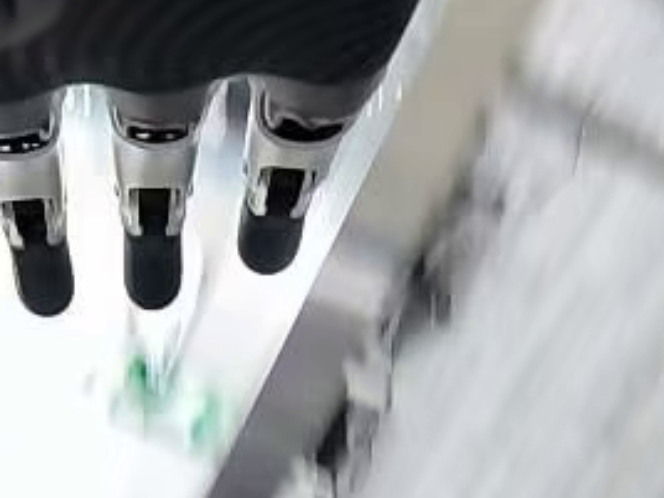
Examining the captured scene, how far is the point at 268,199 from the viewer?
0.15m

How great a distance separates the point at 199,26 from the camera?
81 millimetres

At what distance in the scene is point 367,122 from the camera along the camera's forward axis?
0.32 meters

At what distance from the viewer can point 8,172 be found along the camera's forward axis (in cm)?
14.2

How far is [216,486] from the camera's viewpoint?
1.320 feet

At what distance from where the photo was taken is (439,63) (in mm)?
323
